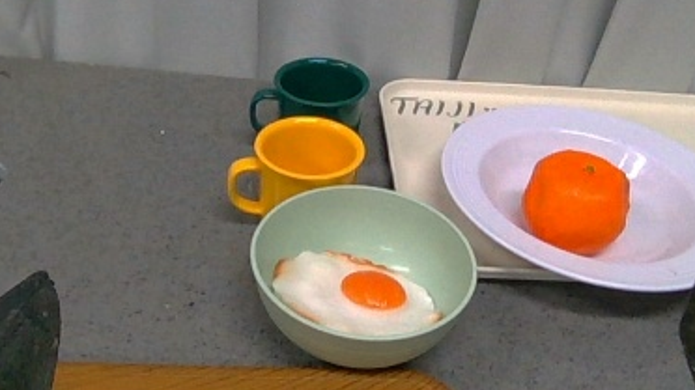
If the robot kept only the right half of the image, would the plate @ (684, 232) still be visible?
Yes.
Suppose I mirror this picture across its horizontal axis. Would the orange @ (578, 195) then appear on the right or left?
Right.
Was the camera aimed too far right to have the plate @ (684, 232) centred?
No.
